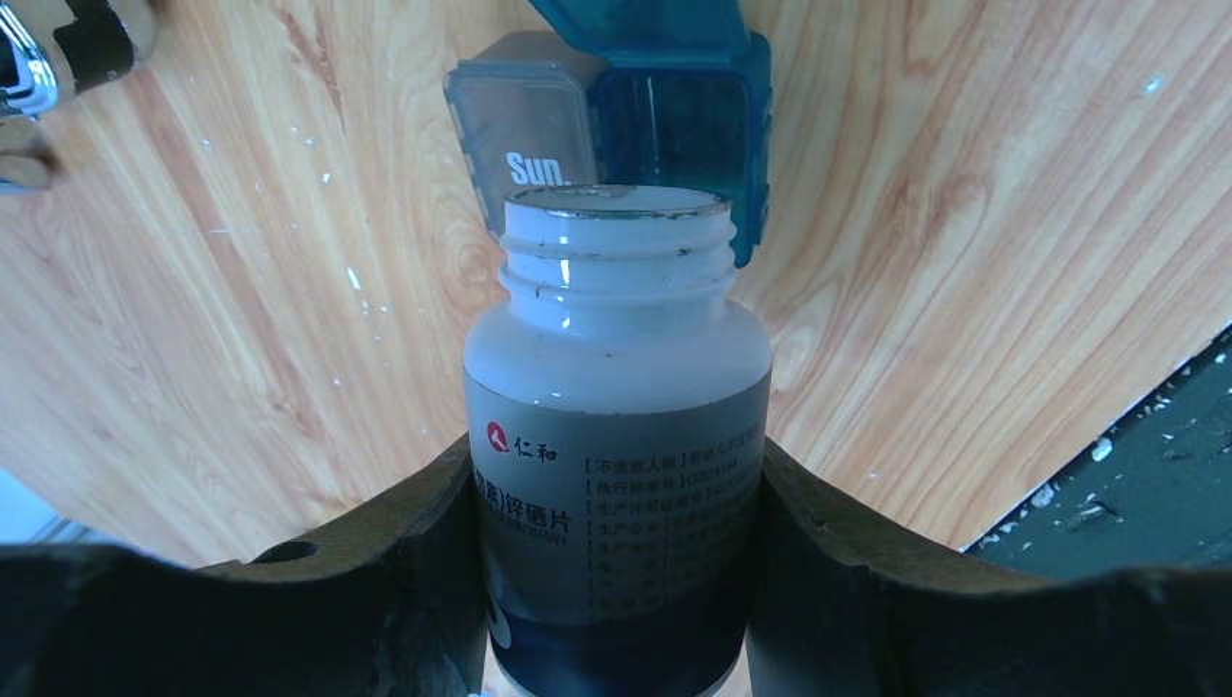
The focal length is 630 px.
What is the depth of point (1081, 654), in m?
0.040
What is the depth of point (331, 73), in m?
0.148
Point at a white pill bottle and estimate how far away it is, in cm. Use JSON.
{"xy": [618, 359], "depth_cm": 8.6}
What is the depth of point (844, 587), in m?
0.070
